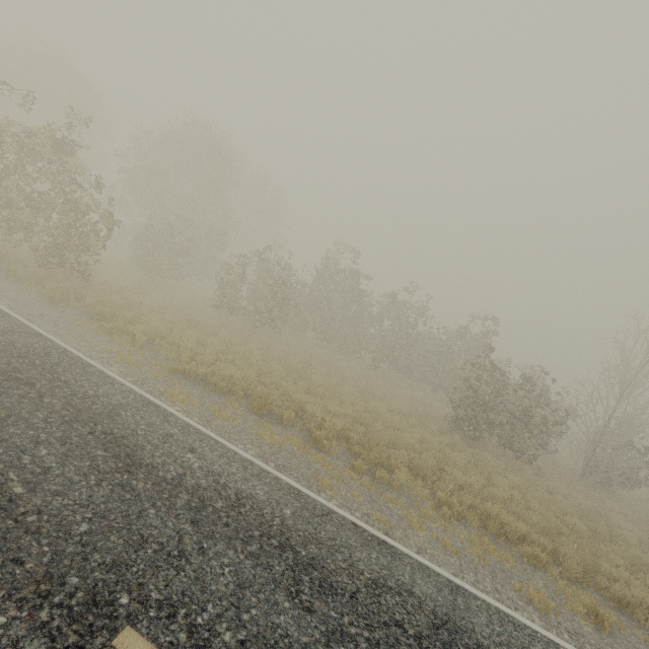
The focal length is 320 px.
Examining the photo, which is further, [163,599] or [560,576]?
[560,576]

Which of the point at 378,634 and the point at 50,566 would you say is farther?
the point at 378,634

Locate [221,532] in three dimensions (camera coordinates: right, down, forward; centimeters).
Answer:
(-136, 275, 429)

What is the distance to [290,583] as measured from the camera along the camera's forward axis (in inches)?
157

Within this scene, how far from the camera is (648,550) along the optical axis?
463 inches

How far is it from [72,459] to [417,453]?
9.30 meters

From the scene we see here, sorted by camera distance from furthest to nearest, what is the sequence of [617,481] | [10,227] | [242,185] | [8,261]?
[242,185], [617,481], [8,261], [10,227]

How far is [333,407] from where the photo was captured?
1105 centimetres

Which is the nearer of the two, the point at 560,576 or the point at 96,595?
the point at 96,595

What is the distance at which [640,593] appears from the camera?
746 centimetres

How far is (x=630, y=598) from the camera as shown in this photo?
24.6 ft

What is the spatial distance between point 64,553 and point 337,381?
1353cm

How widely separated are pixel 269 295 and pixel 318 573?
15.4 meters

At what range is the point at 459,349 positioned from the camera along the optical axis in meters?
22.3

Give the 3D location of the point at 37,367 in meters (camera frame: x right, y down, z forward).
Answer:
(-5.43, 0.81, 6.13)

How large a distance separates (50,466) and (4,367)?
9.33 ft

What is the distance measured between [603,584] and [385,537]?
6.14 meters

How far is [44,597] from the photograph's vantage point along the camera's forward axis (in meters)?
2.81

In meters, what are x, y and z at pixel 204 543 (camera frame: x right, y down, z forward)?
(-1.49, 2.71, 4.02)

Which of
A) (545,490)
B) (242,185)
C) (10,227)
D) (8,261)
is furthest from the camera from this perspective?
(242,185)

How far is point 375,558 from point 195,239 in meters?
23.1

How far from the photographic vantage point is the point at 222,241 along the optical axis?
2572cm
